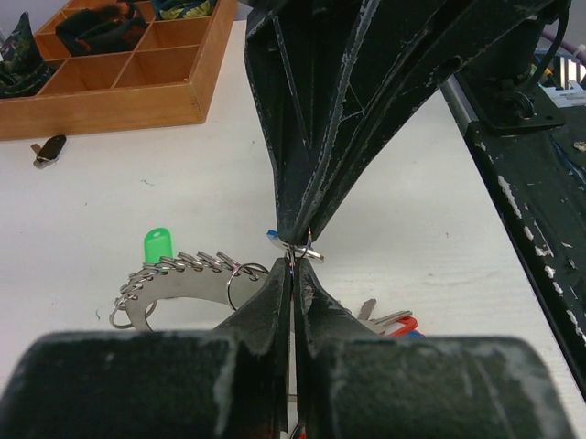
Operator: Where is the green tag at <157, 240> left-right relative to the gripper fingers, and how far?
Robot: About 11.2 cm to the left, I think.
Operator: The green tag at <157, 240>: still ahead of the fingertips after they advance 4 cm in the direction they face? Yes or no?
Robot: yes
